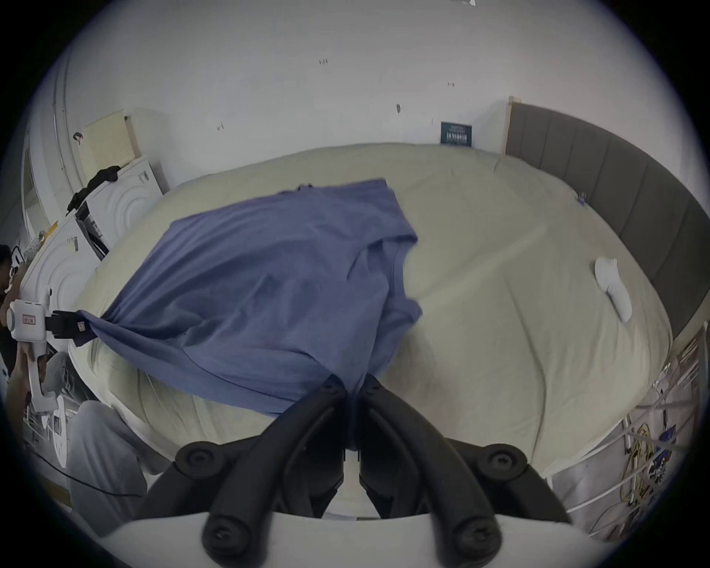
Compare the depth of the spot at (x=254, y=278) and the spot at (x=341, y=102); which is closer to the camera?
=> spot at (x=254, y=278)
Let me know the depth of the spot at (x=466, y=361). [cm] Just the number.
=> 18
Depth to the spot at (x=469, y=251), please. [cm] Just the number.
=> 28
Along the viewing direction, how far away is the spot at (x=229, y=126)? [cm] Just the number.
=> 82
